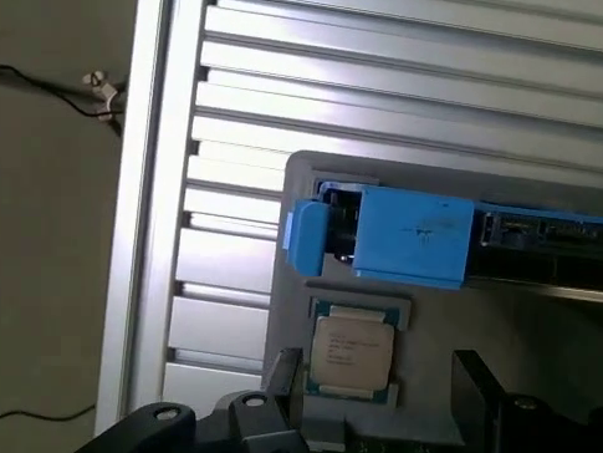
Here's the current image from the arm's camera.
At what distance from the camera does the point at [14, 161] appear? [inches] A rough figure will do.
about 44in

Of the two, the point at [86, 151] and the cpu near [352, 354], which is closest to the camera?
the cpu near [352, 354]

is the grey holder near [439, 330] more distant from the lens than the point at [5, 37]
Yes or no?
no

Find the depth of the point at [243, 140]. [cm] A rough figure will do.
about 27cm

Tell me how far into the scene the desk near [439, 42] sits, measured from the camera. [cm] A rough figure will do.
about 25cm

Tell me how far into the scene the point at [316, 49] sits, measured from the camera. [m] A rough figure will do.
about 0.26m

